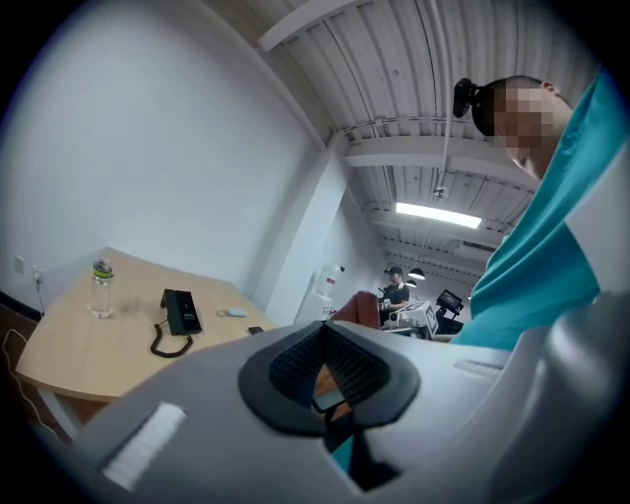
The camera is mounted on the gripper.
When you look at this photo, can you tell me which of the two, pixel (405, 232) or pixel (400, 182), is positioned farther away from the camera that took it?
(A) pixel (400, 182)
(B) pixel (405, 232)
(B) pixel (405, 232)
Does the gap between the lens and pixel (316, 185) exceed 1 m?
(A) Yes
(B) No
(A) Yes
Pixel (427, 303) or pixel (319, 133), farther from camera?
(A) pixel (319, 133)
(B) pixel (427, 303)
(A) pixel (319, 133)
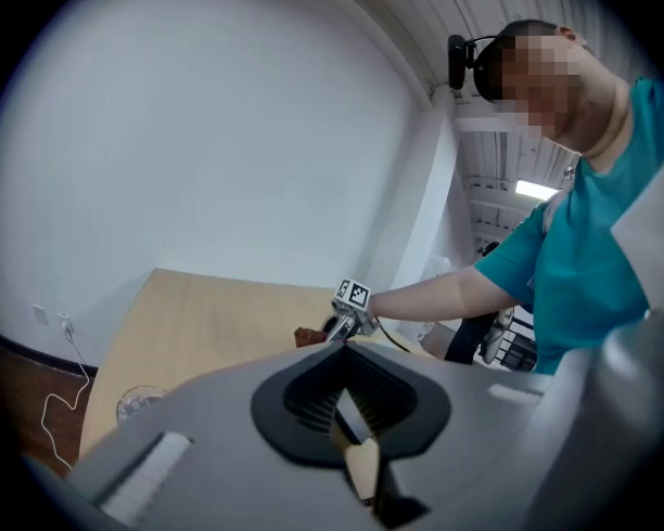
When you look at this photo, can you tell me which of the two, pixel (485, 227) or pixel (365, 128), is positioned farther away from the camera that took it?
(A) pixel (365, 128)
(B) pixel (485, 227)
(B) pixel (485, 227)
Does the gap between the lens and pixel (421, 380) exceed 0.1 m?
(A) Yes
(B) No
(B) No
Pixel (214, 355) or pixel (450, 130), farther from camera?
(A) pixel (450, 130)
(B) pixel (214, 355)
(A) pixel (450, 130)
